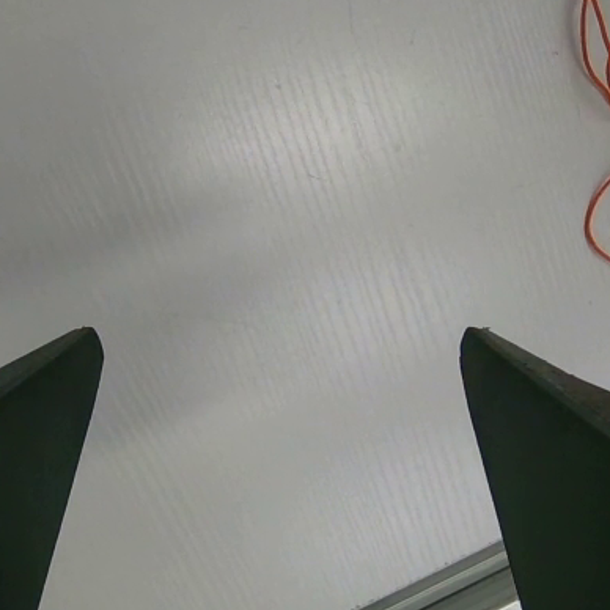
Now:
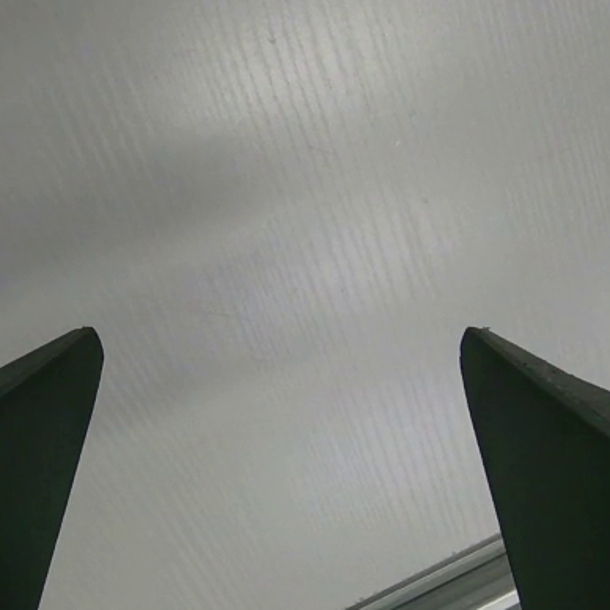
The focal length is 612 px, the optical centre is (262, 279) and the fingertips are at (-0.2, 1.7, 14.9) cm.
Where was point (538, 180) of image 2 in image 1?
[512, 210]
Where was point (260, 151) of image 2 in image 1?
[266, 177]
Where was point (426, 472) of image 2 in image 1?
[422, 485]
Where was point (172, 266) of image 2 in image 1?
[186, 276]
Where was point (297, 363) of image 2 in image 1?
[298, 372]
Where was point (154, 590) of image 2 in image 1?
[161, 587]
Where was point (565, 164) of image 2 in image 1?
[534, 195]
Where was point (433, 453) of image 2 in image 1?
[429, 469]
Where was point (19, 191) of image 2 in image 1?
[60, 207]
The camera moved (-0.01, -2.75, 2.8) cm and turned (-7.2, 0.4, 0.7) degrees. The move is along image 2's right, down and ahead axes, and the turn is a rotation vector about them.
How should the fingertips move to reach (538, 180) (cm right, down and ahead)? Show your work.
Match in image 1: (512, 210)
Lens distortion: small
Without the rotation = (512, 210) rotated by (7.2, -0.4, -0.7) degrees = (511, 128)
Disparity in y = 128 - 180 = -52 px
Pixels from centre = 128 - 279 = -151 px
Depth = (focal length × move down - pixels from centre × move ahead) / disparity = (612 × (-2.75) - (-151) × 2.8) / (-52) = (-1683 - (-422.8)) / (-52) = -1260.2 / (-52) = 24.2 cm
Right of the camera ≈ 11.2 cm
Down from the camera ≈ -4.0 cm
From the fingertips = (right, down, depth) - fingertips = (11.2, -4.0, 24.2) - (-0.2, 1.7, 14.9) = (11.4, -5.7, 9.3) cm
Is that point where the fingertips would close? no
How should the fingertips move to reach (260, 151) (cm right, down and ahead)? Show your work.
Match in image 1: (266, 177)
Lens distortion: small
Without the rotation = (266, 177) rotated by (7.2, -0.4, -0.7) degrees = (260, 96)
Disparity in y = 96 - 151 = -55 px
Pixels from centre = 96 - 279 = -183 px
Depth = (focal length × move down - pixels from centre × move ahead) / disparity = (612 × (-2.75) - (-183) × 2.8) / (-55) = (-1683 - (-512.4)) / (-55) = -1170.6 / (-55) = 21.3 cm
Right of the camera = (x - centre x) × depth / focal length = (260 - 262) × 21.3 / 612 = -0.1 cm
Down from the camera = (y - centre y) × depth / focal length = (151 - 279) × 21.3 / 612 = -4.5 cm
From the fingertips = (right, down, depth) - fingertips = (-0.1, -4.5, 21.3) - (-0.2, 1.7, 14.9) = (0.1, -6.2, 6.4) cm
Is that point where the fingertips would close? no
